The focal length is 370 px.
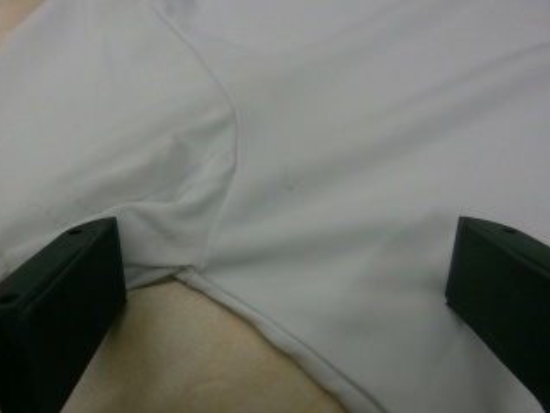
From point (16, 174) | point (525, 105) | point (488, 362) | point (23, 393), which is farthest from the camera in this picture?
point (525, 105)

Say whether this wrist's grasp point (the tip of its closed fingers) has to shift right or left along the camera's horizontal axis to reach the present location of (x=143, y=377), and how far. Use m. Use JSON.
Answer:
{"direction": "left", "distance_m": 0.044}

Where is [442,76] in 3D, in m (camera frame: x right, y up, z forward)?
(0.072, 0.056, 0.165)

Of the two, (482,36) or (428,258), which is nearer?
(428,258)

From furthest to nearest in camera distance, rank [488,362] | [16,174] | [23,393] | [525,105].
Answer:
[525,105], [16,174], [488,362], [23,393]

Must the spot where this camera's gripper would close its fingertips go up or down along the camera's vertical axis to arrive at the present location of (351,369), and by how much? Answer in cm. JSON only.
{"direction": "down", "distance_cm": 4.0}

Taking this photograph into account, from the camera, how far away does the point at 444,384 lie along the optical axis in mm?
95

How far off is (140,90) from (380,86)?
10.4 centimetres

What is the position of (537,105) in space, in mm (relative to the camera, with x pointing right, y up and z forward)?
(108, 42, 158)

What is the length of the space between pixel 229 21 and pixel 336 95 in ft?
0.215

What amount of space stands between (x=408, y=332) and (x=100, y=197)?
0.106 metres

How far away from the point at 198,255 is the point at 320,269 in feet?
0.135

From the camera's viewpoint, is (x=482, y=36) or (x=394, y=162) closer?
(x=394, y=162)

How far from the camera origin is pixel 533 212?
0.128 m

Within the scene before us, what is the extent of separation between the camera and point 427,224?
11.7cm

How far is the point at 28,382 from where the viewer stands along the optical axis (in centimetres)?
5.8

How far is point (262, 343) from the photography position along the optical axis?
116 millimetres

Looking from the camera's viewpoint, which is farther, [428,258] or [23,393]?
[428,258]

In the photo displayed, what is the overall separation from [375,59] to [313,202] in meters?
0.080

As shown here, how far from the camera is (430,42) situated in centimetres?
17.6

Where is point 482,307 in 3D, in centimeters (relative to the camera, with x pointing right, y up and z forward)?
(4.7, -2.3, 8.6)

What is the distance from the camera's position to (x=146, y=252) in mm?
107

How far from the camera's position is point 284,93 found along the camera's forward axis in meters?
0.158

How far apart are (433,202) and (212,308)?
0.077 m

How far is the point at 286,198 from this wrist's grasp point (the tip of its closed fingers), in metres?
0.024

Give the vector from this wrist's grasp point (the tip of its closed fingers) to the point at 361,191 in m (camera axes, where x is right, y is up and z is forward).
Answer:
(0.028, 0.013, 0.024)

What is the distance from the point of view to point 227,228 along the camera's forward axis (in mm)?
114
